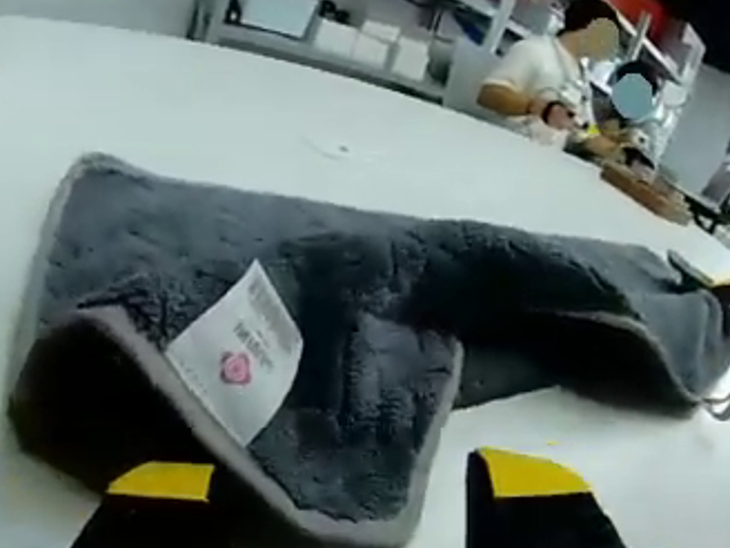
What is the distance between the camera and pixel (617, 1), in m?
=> 3.62
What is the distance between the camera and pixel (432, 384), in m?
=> 0.17
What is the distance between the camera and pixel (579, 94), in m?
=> 1.60
